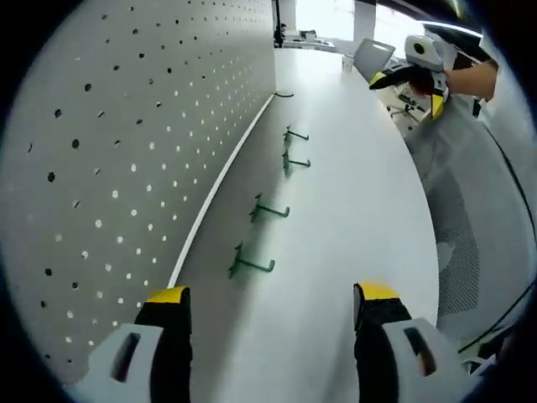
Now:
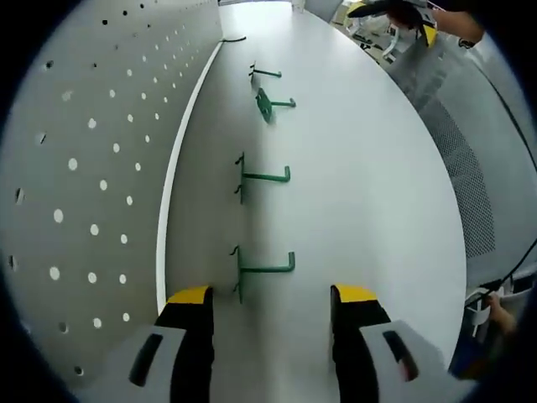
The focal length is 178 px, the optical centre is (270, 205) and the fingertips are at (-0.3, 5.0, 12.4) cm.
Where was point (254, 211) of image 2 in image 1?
[258, 229]
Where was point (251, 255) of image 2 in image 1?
[247, 253]
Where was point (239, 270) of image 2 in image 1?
[236, 259]
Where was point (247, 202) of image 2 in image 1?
[255, 223]
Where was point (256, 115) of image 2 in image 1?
[279, 168]
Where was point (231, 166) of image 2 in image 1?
[251, 198]
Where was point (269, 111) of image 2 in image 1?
[287, 167]
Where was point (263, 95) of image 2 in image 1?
[287, 154]
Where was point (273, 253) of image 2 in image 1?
[262, 256]
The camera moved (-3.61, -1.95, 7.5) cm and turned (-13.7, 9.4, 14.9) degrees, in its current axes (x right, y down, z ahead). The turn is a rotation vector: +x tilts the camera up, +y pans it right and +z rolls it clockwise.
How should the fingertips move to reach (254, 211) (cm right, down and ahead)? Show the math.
Same point in image 1: (258, 229)
Lens distortion: too large to triangulate
Estimated depth ≈ 14.1 cm
Right of the camera = (x − centre x) × depth / focal length = (254 − 270) × 14.1 / 178 = -1.3 cm
Down from the camera = (y − centre y) × depth / focal length = (211 − 205) × 14.1 / 178 = 0.5 cm
Offset = (right, down, depth) − fingertips = (-1.3, 0.5, 14.1) − (-0.3, 5.0, 12.4) = (-1.0, -4.5, 1.7) cm
Between the fingers? no
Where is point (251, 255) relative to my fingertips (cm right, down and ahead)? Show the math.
Same point in image 1: (247, 253)
Lens distortion: small
Corrected for the turn = (247, 253) rotated by (13.7, -9.4, -14.9) degrees = (226, 218)
Shift in y = 218 − 255 = -37 px
Pixels from centre = 218 − 205 = 13 px
Depth = (focal length × move down − pixels from centre × move ahead) / shift = (178 × (-1.95) − 13 × 7.5) / (-37) = (-347.1 − 97.5) / (-37) = -444.6 / (-37) = 12.0 cm
Right of the camera ≈ -1.4 cm
Down from the camera ≈ 3.5 cm
Offset = (right, down, depth) − fingertips = (-1.4, 3.5, 12.0) − (-0.3, 5.0, 12.4) = (-1.1, -1.5, -0.4) cm
Between the fingers? maybe
